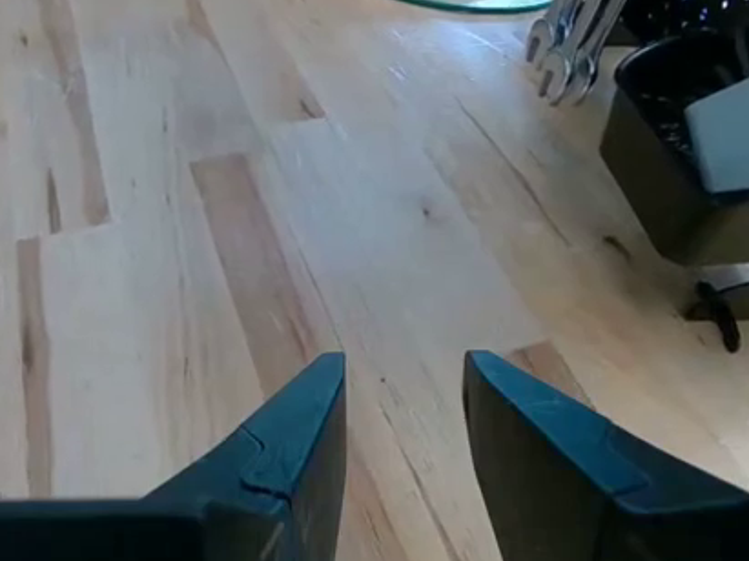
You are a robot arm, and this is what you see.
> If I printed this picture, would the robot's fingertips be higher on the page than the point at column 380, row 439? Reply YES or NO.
YES
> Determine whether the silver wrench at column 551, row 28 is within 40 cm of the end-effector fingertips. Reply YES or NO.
YES
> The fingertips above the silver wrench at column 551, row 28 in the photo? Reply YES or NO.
NO
